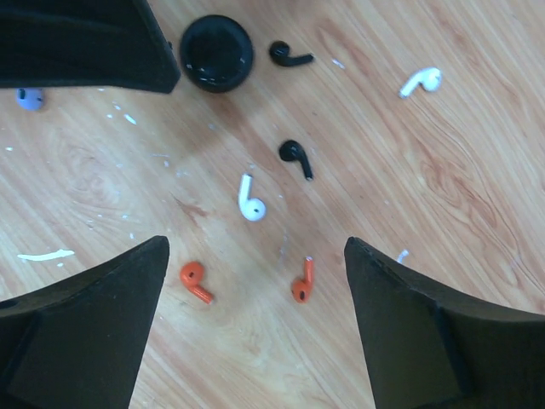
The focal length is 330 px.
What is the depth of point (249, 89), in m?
0.233
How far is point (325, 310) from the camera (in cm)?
24.8
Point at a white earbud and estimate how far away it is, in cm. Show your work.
Location: (252, 208)
Endpoints: (241, 183), (258, 220)
Size in pixels = sqrt((258 - 241)^2 + (220 - 183)^2) = 41 px
Real size: about 2.8 cm
Distance = focal length * real size / size in pixels = 330 * 2.8 / 41 = 22.5 cm
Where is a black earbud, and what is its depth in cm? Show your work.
Location: (278, 50)
Endpoints: (269, 47), (303, 63)
Size in pixels = sqrt((303 - 269)^2 + (63 - 47)^2) = 38 px
Real size: about 2.6 cm
Distance = focal length * real size / size in pixels = 330 * 2.6 / 38 = 22.6 cm
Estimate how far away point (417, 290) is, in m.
0.087
